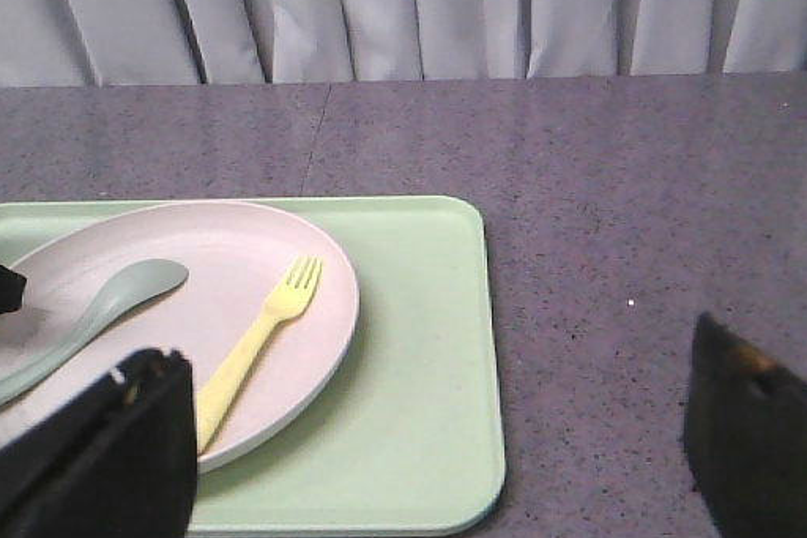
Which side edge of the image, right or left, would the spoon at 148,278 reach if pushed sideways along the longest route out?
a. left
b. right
b
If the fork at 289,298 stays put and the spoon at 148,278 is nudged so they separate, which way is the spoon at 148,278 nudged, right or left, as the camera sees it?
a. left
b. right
a
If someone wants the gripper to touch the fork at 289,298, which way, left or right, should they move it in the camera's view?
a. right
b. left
b
